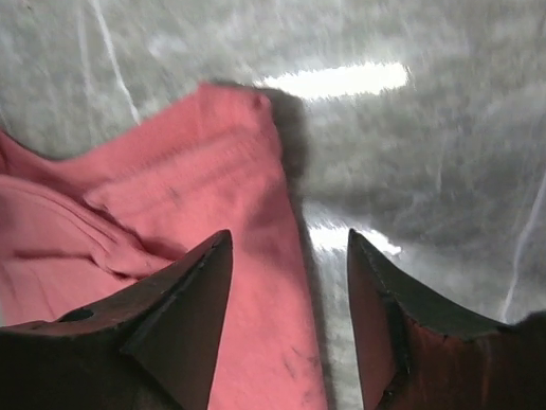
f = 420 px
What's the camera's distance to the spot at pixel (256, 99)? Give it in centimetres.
15.2 centimetres.

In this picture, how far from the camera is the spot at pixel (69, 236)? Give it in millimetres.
226 millimetres.

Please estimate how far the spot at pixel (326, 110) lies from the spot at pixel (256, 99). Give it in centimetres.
2.6 centimetres.

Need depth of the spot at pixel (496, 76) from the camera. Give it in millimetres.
122 millimetres.

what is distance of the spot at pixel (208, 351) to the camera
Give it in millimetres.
118 millimetres.

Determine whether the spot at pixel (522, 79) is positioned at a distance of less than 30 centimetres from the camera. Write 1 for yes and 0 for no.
1

